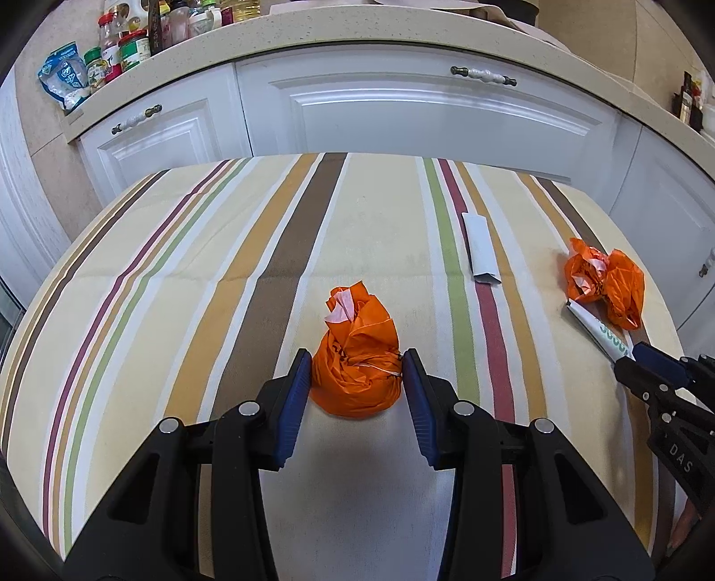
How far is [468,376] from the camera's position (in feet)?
0.438

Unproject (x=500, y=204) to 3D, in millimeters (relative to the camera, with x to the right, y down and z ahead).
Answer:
(144, -86, 245)

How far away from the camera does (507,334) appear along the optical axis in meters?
0.148

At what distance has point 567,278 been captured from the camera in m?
0.165

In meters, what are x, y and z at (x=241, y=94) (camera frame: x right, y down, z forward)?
(-0.187, -0.310, 0.329)

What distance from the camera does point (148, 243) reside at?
0.225 m

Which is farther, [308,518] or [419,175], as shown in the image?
[419,175]

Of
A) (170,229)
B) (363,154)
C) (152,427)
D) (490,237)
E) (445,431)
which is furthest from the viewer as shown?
(363,154)

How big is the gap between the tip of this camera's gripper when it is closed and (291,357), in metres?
0.040

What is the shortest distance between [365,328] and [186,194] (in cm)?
31.4

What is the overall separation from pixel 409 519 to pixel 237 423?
8.7 cm

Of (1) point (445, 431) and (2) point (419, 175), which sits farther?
(2) point (419, 175)

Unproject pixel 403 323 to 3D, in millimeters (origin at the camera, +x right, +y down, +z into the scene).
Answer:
(26, 20, 158)

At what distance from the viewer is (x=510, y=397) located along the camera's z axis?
123 millimetres

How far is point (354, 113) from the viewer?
14.89 inches

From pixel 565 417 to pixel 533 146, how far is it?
1.726 ft

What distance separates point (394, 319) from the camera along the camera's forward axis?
0.160 metres

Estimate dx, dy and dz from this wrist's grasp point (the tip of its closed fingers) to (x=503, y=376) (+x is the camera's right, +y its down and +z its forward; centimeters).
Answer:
(7.9, 1.3, 0.1)

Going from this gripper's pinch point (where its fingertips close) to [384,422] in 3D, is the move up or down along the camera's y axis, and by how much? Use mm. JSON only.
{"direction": "down", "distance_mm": 29}

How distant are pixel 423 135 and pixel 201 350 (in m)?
0.450

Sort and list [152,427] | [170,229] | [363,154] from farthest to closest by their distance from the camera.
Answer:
[363,154] > [170,229] > [152,427]

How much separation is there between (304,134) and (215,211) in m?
0.240

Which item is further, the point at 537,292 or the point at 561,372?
the point at 537,292

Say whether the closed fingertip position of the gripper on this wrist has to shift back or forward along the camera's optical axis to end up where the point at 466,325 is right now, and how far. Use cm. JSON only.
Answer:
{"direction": "forward", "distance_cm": 2.4}

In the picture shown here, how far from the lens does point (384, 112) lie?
37.9 cm

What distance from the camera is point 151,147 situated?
13.72 inches

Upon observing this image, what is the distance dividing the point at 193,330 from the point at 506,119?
550 millimetres
